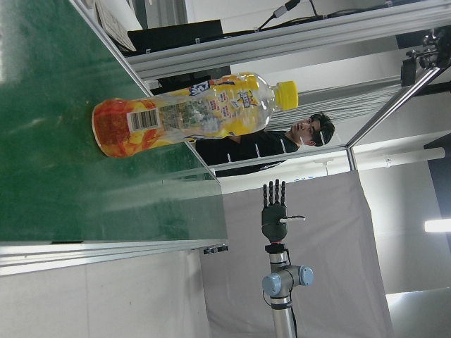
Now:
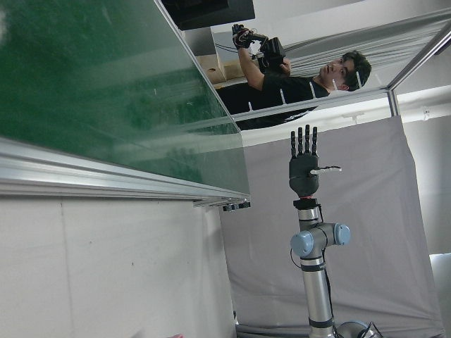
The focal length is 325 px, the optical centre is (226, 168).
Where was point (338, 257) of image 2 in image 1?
[306, 295]
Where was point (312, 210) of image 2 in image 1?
[281, 254]
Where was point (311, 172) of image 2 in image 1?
[280, 220]
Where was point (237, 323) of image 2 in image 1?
out of view
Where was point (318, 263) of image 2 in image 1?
[285, 301]
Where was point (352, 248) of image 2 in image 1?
[319, 288]
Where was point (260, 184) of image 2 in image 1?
[237, 228]
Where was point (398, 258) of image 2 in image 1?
[358, 296]
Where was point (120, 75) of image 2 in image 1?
[147, 182]
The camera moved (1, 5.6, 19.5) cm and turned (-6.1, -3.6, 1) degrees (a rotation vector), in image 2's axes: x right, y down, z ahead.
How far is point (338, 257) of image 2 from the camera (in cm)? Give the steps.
In image 1: (306, 295)
Lens distortion: small
Corrected for the turn = (306, 295) rotated by (6.1, 3.6, -1) degrees = (327, 257)
Shift in x = 327 - 338 = -11 px
Pixels from centre = 327 - 226 = 101 px
Depth = (focal length × move right - pixels from centre × move ahead) / shift = (325 × 1 - 101 × 19.5) / (-11) = (325 - 1969.5) / (-11) = -1644.5 / (-11) = 149.5 cm
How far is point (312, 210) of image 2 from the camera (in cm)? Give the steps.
In image 1: (281, 254)
Lens distortion: small
Corrected for the turn = (281, 254) rotated by (6.1, 3.6, -1) degrees = (302, 218)
Shift in x = 302 - 312 = -10 px
Pixels from centre = 302 - 226 = 76 px
Depth = (focal length × move right - pixels from centre × move ahead) / shift = (325 × 1 - 76 × 19.5) / (-10) = (325 - 1482) / (-10) = -1157 / (-10) = 115.7 cm
